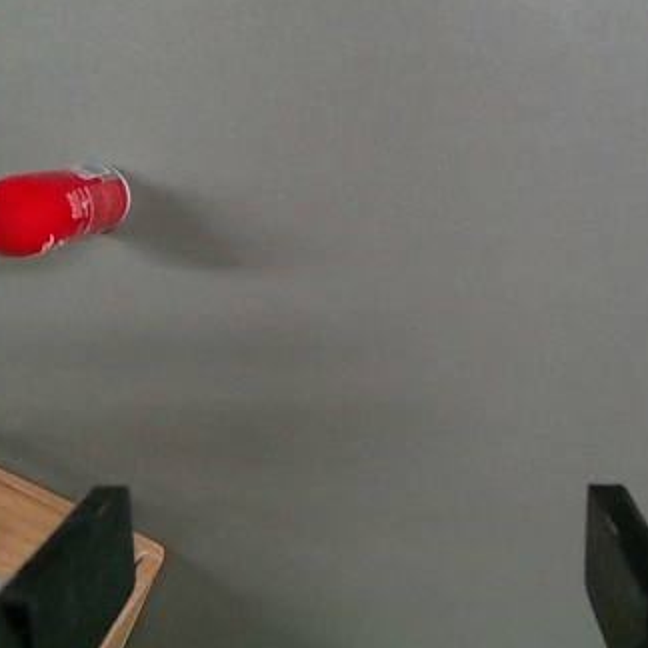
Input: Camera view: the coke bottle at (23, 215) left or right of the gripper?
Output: Left
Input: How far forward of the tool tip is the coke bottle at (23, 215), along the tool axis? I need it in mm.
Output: 299 mm
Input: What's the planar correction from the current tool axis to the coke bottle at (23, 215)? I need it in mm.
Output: 212 mm left, then 27 mm up
